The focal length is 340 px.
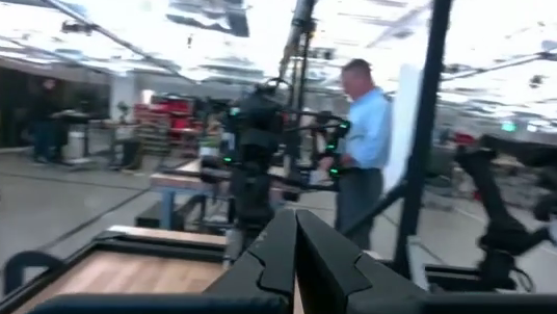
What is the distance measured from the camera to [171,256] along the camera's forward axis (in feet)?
2.526

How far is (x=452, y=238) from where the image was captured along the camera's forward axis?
3.272 metres

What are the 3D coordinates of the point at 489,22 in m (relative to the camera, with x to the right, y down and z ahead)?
(2.341, -1.489, 3.804)

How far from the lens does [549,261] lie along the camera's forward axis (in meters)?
3.155

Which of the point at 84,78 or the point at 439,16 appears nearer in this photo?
the point at 439,16

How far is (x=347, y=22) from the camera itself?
13.658ft

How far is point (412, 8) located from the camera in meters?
3.894

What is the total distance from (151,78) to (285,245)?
5.126 m

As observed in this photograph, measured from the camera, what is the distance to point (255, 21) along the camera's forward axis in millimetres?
4319

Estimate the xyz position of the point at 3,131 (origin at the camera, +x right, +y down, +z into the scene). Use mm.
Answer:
(-3828, -355, 4550)

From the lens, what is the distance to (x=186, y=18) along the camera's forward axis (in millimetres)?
4384

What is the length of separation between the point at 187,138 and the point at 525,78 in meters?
4.454

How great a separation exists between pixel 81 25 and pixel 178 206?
397.4 cm

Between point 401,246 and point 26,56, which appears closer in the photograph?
point 401,246

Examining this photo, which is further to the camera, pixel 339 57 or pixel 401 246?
pixel 339 57

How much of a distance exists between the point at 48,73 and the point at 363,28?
432.4 cm

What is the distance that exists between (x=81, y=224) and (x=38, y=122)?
251.4cm

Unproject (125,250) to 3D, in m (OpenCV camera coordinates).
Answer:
(-0.356, 0.216, 0.762)

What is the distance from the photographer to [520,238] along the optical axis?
2.436 feet

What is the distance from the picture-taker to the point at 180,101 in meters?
4.769

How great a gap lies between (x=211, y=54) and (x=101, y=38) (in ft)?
5.053
